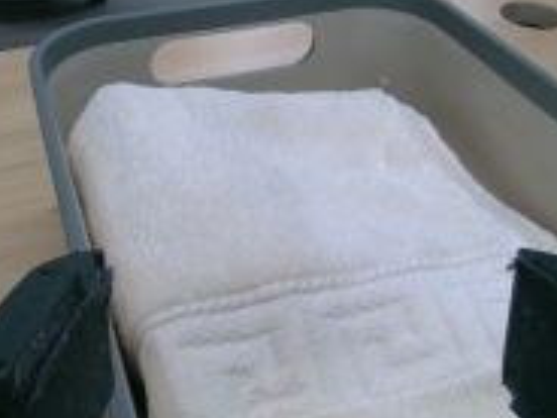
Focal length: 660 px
camera range to point (455, 234): 0.242 m
true distance point (485, 407) to point (228, 68): 0.211 m
point (343, 286)-point (340, 101) closer to camera: point (343, 286)
viewer distance to point (249, 65): 0.342 m
point-to-point distance point (340, 101)–point (455, 234): 0.086 m
point (485, 407) camera distance: 0.198 m
point (228, 68) depth: 0.337 m
range to point (443, 301): 0.223 m
